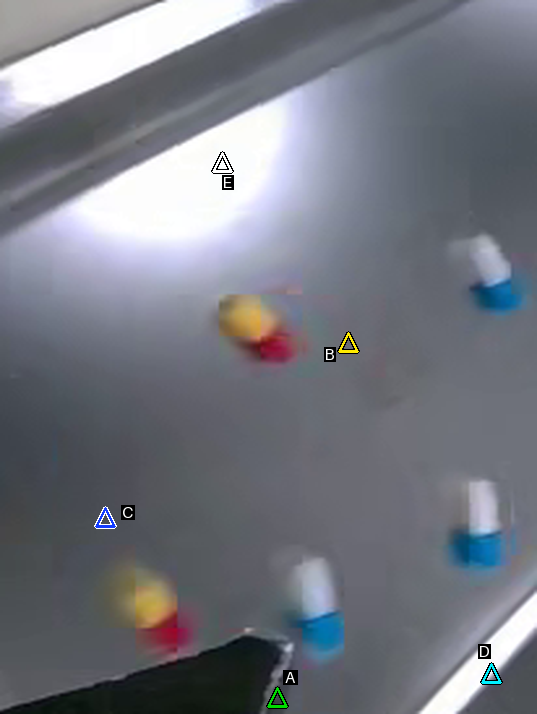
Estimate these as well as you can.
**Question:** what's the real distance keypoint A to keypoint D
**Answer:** 19.4 cm

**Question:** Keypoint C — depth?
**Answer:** 22.1 cm

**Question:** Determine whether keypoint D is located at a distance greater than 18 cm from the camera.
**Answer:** Yes

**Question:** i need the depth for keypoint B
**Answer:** 24.9 cm

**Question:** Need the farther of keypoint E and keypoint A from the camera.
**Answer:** Keypoint E

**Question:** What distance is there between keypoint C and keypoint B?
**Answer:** 7.0 cm

